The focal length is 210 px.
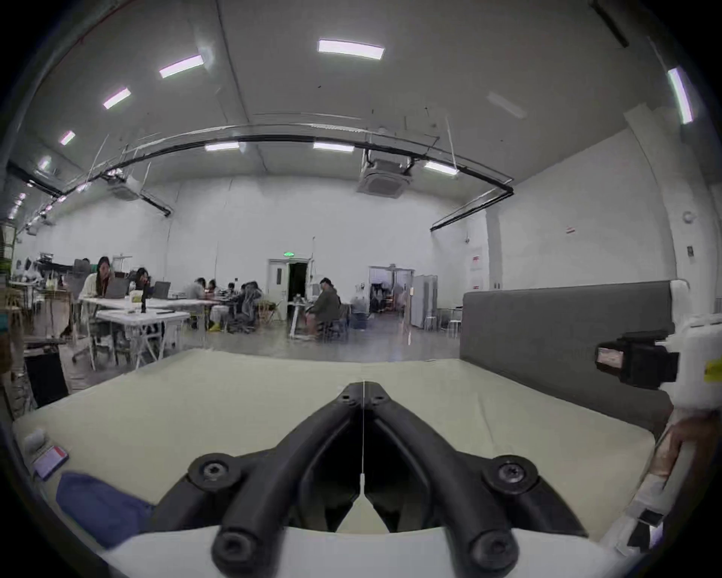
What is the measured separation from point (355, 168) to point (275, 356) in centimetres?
650.0

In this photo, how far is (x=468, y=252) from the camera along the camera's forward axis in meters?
8.17

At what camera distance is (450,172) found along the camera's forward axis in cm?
605.7

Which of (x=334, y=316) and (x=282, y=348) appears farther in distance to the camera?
(x=334, y=316)

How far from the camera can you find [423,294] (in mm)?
6881

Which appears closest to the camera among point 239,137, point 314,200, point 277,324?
point 239,137

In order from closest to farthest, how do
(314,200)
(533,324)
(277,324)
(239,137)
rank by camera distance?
(533,324) → (239,137) → (277,324) → (314,200)

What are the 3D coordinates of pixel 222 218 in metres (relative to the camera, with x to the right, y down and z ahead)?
(-5.037, -2.604, 6.476)

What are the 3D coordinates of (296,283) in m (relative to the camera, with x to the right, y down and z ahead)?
(-2.176, -0.194, 7.025)

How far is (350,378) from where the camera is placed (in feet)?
3.59

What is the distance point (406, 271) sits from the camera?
7.86 metres

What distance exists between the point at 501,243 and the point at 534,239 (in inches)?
62.88

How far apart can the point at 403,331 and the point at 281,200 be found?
242.50 inches

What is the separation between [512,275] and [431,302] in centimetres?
342.7

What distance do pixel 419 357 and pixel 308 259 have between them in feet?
16.38

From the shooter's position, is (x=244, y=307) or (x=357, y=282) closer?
(x=244, y=307)

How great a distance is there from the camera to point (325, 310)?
423.0 centimetres

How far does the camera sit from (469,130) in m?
4.10

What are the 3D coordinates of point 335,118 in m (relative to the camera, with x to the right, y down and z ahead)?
(-0.629, -4.246, 4.190)

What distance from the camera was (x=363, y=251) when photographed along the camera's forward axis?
7.51 m

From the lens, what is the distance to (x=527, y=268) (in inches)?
233.89

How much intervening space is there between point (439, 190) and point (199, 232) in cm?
937.9

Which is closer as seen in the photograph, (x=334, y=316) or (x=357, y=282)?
(x=334, y=316)
